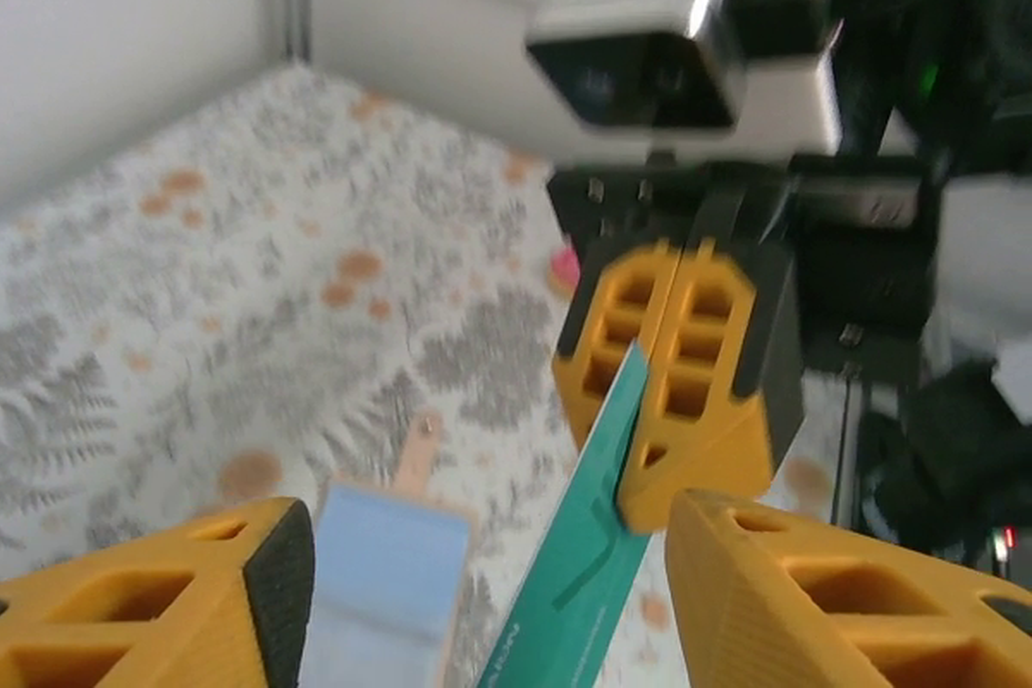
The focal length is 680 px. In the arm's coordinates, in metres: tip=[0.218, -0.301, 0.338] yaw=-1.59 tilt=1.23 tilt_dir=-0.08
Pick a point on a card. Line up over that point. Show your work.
Card: pixel (577, 552)
Where the gripper would land: below the image
Offset right in the image: about 0.025 m
Offset up in the image: about 0.017 m
Image right, in the arm's axes = (cos(yaw), sin(yaw)) = (cos(-1.59), sin(-1.59)) = (-0.019, -1.000)
Image up, in the arm's axes = (-sin(yaw), cos(yaw)) = (1.000, -0.019)
Move = offset right * image right + offset up * image up = 0.025 * (-0.019, -1.000) + 0.017 * (1.000, -0.019) = (0.017, -0.025) m
Target = tip + move = (0.218, -0.301) + (0.017, -0.025) = (0.235, -0.326) m
Distance to move = sqrt(0.017^2 + (-0.025)^2) = 0.030 m
Lined up to begin with (within 0.02 m)? 0.030 >= 0.02, so no
